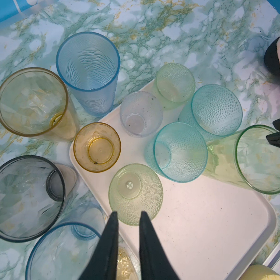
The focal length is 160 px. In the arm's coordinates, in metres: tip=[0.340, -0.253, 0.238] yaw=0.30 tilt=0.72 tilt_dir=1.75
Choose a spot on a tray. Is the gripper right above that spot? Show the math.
Tray: pixel (197, 230)
Where the gripper would land: (115, 187)
Gap right in the image ≈ 0.161 m
Gap up in the image ≈ -0.079 m
Image right, in the arm's axes = (cos(yaw), sin(yaw)) = (cos(0.30), sin(0.30)) = (0.955, 0.296)
Image up, in the arm's axes = (-sin(yaw), cos(yaw)) = (-0.296, 0.955)
Move = gap right × image right + gap up × image up = 0.161 × (0.955, 0.296) + (-0.079) × (-0.296, 0.955) = (0.177, -0.028) m
New position = tip + move = (0.340, -0.253) + (0.177, -0.028) = (0.517, -0.281) m
Length of the move = √(0.177² + (-0.028)²) = 0.179 m
Lined up (within 0.02 m)? 0.179 ≥ 0.02, so no
